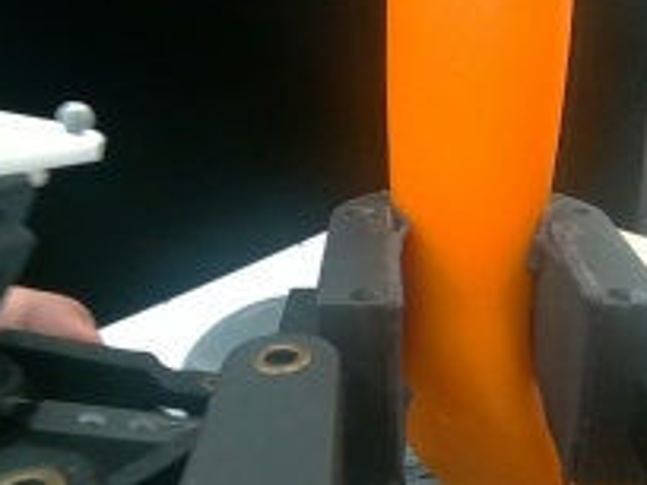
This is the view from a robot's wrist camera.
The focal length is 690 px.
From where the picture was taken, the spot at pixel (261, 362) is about 2.8 in away.
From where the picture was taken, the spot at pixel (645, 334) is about 2.9 in away.
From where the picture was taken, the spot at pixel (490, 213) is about 3.6 in away.
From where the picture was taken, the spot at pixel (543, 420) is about 3.5 in away.
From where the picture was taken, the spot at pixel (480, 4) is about 3.2 in away.
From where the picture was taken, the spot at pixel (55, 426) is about 5.7 in away.
